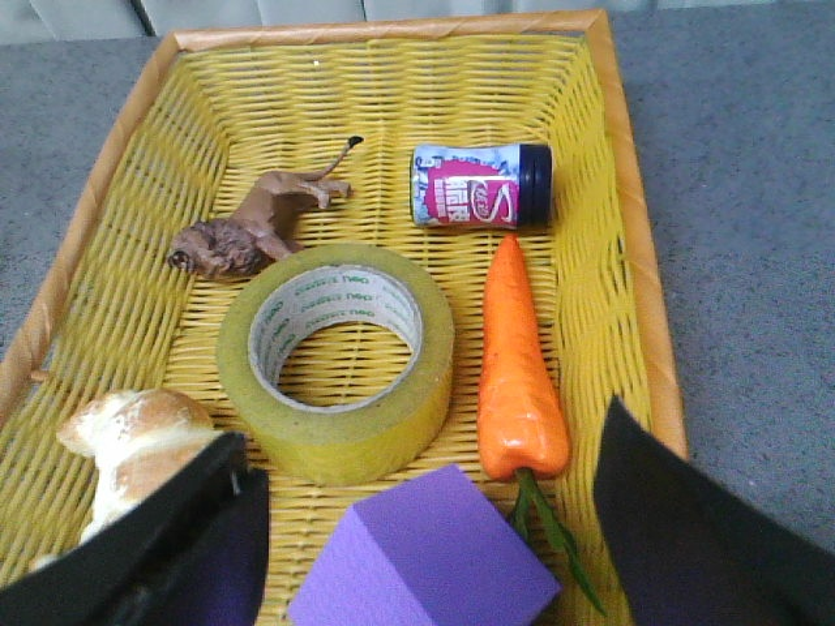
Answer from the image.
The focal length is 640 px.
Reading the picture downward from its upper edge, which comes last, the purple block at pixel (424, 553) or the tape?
the purple block
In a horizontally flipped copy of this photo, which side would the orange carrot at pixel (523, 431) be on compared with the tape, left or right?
left
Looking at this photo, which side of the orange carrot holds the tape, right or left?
left
